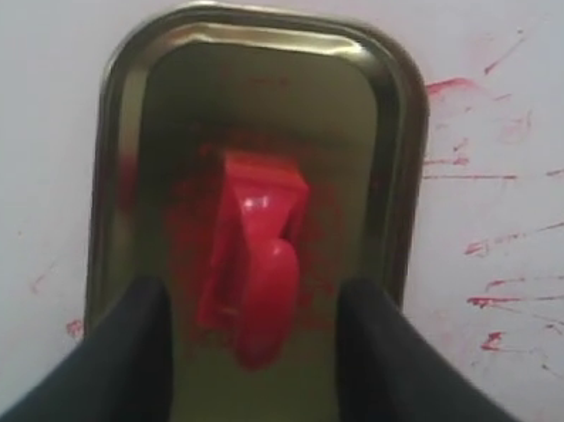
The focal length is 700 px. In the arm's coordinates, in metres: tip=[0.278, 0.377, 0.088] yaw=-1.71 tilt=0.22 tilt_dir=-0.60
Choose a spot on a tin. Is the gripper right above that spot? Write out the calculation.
Tin: pixel (212, 80)
Going straight down, the gripper lands at: (246, 324)
Error right in the image ≈ -0.004 m
Error up in the image ≈ 0.049 m
Image right, in the arm's axes = (cos(yaw), sin(yaw)) = (cos(-1.71), sin(-1.71)) = (-0.139, -0.990)
Image up, in the arm's axes = (-sin(yaw), cos(yaw)) = (0.990, -0.139)
Move = error right × image right + error up × image up = -0.004 × (-0.139, -0.990) + 0.049 × (0.990, -0.139) = (0.049, -0.003) m
New position = tip + move = (0.278, 0.377) + (0.049, -0.003) = (0.327, 0.374) m
Length of the move = √(0.049² + (-0.003)²) = 0.049 m
Lined up (within 0.02 m)? 0.049 ≥ 0.02, so no
